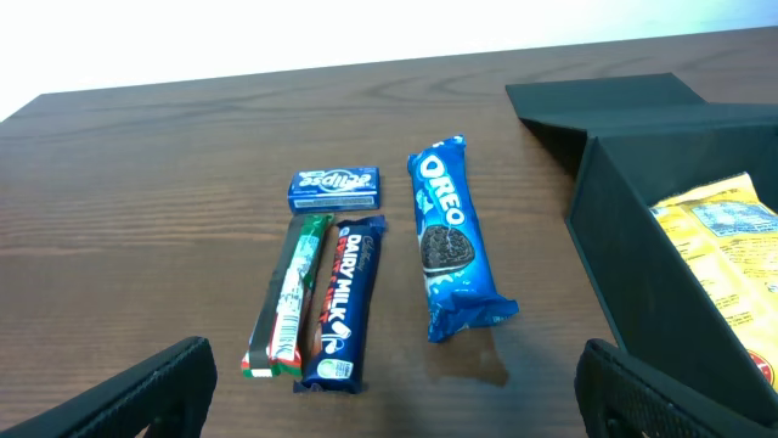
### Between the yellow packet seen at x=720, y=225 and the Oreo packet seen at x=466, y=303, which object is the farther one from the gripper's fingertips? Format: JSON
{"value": "yellow packet"}

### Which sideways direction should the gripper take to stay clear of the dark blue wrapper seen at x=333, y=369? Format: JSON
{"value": "right"}

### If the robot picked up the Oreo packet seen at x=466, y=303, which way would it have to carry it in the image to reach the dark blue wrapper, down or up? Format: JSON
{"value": "down"}

